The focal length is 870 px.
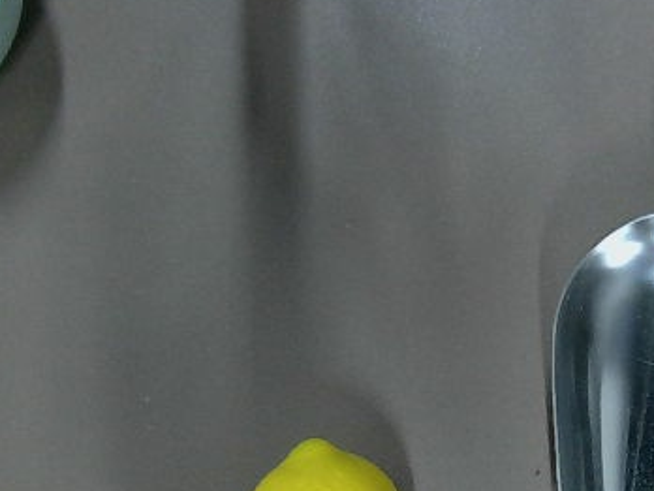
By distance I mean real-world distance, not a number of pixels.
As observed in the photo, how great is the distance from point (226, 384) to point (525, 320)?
128mm

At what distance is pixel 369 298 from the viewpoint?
0.365 metres

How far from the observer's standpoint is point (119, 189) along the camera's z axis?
38.4cm

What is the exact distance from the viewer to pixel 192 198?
380mm

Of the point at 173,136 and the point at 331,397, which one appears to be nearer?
the point at 331,397

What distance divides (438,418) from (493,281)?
0.202ft

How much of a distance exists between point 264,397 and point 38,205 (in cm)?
12.5

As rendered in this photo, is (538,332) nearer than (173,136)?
Yes

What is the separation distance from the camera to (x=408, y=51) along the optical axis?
0.376 m

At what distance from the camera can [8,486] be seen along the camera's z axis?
0.374 m

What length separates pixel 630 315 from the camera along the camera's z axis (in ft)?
1.039

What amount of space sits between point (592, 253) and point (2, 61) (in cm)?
26.2

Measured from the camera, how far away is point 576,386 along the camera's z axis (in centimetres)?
32.6

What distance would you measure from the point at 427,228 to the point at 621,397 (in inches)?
4.17

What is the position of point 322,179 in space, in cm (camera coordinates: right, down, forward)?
(-0.2, -2.8, 37.4)

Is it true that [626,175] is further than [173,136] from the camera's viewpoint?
No

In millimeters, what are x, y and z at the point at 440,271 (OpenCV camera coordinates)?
(47, 11, 362)

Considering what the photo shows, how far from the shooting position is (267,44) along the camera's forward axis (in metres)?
0.384

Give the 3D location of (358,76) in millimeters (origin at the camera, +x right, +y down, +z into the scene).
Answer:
(14, -72, 377)

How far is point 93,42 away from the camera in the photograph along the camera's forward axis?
0.394 metres

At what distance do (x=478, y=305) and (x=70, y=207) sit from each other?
0.580 ft
